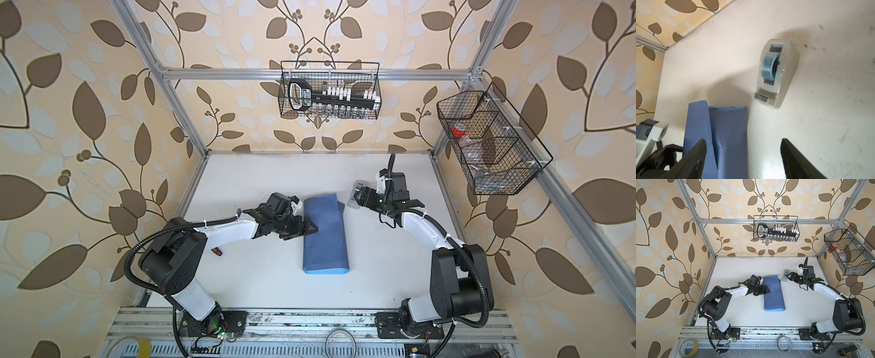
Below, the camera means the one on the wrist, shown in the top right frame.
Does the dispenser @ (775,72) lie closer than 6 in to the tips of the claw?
yes
